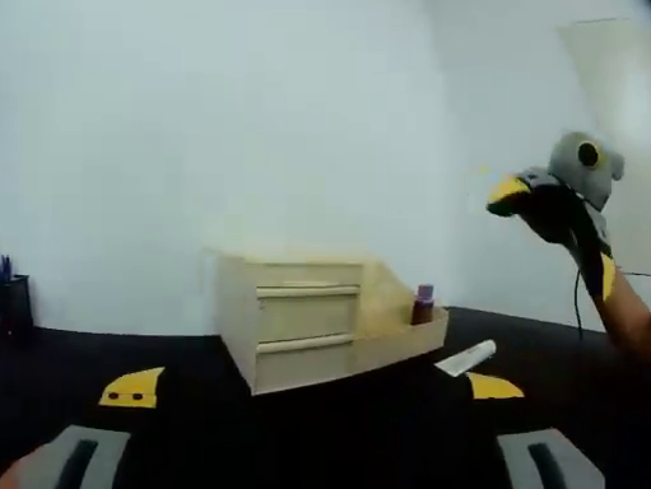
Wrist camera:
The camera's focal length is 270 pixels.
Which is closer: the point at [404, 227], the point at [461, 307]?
the point at [404, 227]
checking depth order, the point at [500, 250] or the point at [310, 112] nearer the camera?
the point at [310, 112]
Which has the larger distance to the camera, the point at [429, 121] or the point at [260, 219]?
the point at [429, 121]
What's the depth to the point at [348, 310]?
315 millimeters
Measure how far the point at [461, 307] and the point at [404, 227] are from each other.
350 millimeters
